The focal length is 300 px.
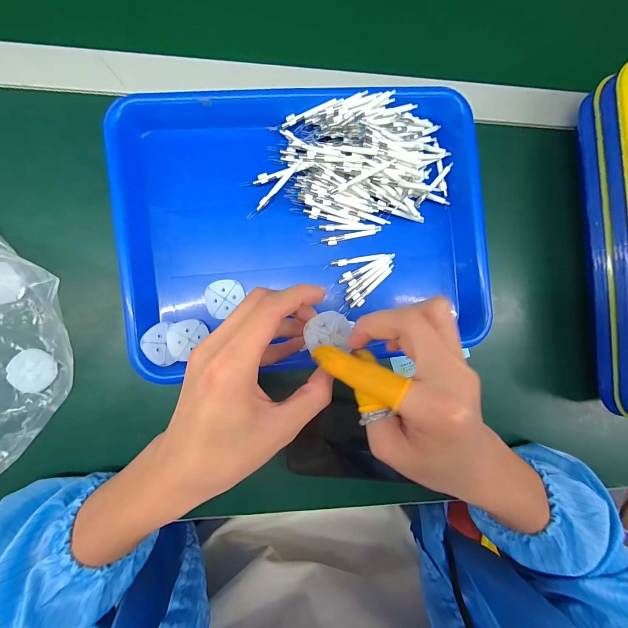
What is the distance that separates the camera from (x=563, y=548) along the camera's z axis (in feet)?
0.73

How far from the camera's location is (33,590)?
19.4 centimetres

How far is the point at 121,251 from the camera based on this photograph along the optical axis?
24.7 centimetres

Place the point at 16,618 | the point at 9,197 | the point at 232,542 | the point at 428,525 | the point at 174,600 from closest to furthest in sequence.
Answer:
the point at 16,618 < the point at 174,600 < the point at 9,197 < the point at 428,525 < the point at 232,542

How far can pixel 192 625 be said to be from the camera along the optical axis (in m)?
0.21

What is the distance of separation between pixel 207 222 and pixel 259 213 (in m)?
0.05

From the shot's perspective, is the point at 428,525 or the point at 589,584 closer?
the point at 589,584

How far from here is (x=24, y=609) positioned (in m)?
0.19

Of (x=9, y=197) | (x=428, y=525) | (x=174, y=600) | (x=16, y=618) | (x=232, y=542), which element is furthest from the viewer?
(x=232, y=542)

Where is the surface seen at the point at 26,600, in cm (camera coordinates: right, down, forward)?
(-18.0, 18.0, 19.0)

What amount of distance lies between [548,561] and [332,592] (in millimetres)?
176

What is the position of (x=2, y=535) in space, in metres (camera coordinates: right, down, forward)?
(-0.219, 0.156, 0.213)

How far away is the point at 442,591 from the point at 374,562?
0.10 metres

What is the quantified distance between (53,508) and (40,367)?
0.11m

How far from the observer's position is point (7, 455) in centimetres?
26.2

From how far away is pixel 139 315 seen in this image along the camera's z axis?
25.7 cm

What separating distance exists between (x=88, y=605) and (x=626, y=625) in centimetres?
36.8

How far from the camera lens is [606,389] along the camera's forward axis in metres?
0.30

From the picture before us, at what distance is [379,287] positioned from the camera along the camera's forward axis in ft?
0.98

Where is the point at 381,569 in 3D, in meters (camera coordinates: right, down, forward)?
(0.071, 0.269, 0.319)

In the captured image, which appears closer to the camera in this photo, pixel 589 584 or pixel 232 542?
pixel 589 584

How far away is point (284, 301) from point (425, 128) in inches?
9.86
